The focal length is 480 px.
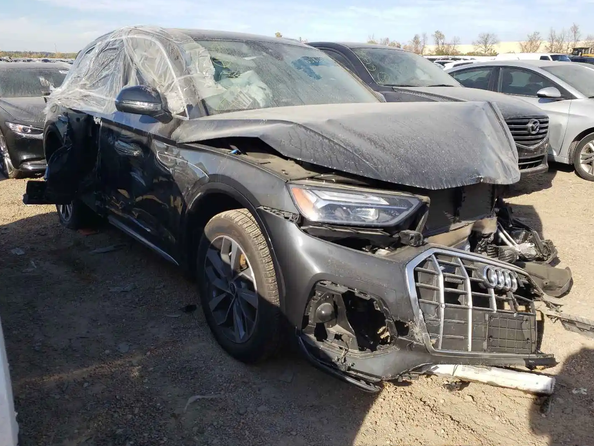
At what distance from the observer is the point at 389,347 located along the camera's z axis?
211cm

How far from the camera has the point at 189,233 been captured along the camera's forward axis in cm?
308

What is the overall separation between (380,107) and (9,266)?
3.49 meters

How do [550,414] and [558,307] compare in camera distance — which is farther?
[558,307]

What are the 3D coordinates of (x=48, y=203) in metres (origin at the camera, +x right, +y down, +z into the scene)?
(-2.36, -0.19, 4.63)

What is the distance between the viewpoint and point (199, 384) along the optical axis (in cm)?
269

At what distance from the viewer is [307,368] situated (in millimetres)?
2817

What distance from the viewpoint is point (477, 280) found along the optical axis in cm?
221

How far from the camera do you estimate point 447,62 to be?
19137 millimetres

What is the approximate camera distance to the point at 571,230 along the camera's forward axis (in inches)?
195

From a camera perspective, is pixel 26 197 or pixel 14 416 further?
pixel 26 197

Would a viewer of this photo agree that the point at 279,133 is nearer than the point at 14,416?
No

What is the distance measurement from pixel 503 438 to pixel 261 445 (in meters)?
1.16

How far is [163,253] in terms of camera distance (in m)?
3.41

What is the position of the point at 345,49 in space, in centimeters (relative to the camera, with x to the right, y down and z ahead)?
(65, -233, 655)

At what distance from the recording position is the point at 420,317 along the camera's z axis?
79.3 inches

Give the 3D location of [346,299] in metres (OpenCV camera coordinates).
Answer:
(0.24, 0.37, 2.29)

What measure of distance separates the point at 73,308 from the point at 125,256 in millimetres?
1013

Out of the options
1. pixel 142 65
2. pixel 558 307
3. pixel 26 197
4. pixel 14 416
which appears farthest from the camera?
pixel 26 197

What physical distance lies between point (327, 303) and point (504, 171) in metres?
1.37

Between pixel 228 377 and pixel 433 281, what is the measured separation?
1330 mm

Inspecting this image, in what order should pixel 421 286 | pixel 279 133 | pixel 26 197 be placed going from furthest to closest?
1. pixel 26 197
2. pixel 279 133
3. pixel 421 286

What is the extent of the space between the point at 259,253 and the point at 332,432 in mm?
958
